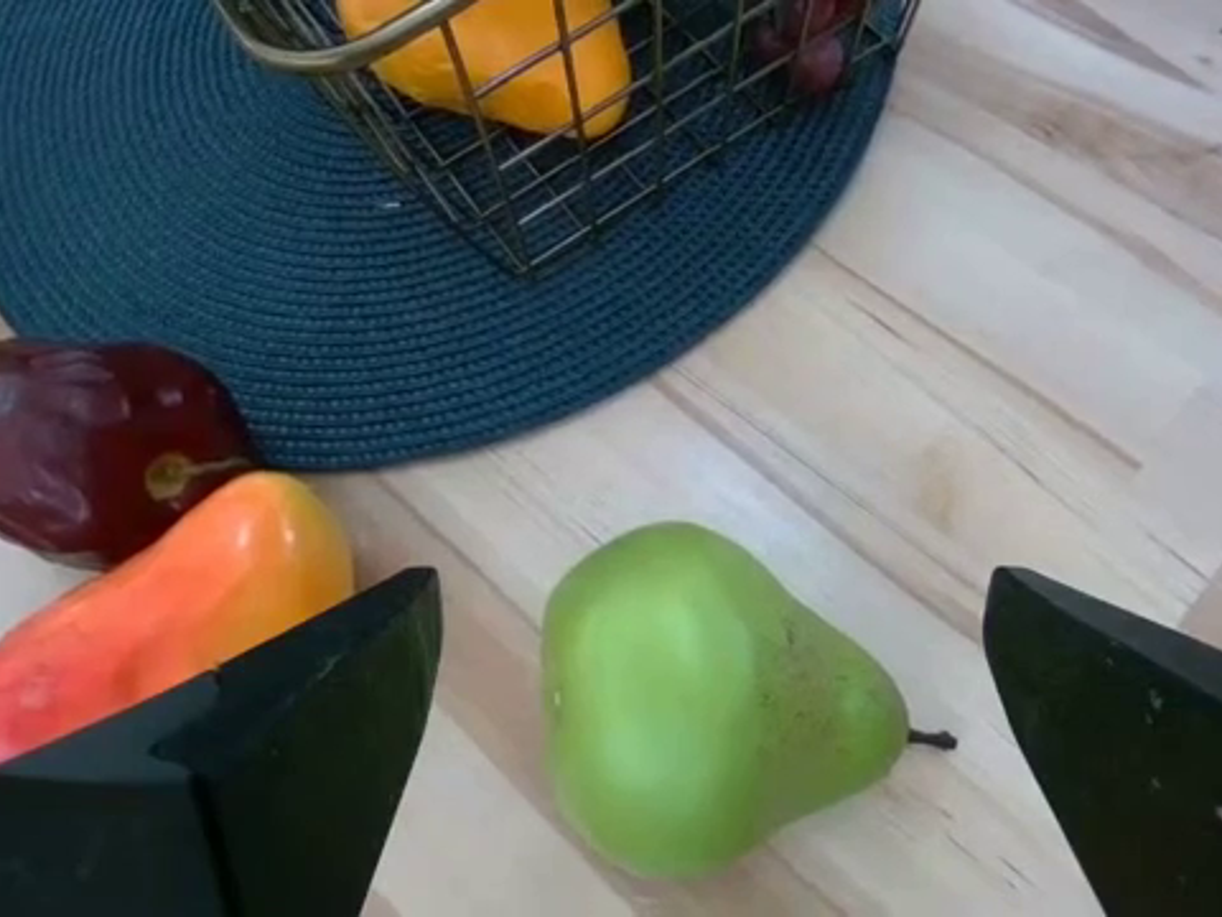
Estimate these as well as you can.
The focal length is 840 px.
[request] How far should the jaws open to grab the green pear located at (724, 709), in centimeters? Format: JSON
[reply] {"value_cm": 6.7}
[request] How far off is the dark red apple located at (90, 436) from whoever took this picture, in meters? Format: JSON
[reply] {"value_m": 0.210}
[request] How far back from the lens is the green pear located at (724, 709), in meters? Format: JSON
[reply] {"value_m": 0.160}
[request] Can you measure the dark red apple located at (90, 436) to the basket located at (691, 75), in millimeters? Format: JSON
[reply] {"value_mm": 220}
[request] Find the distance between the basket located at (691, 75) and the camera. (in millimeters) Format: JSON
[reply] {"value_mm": 292}
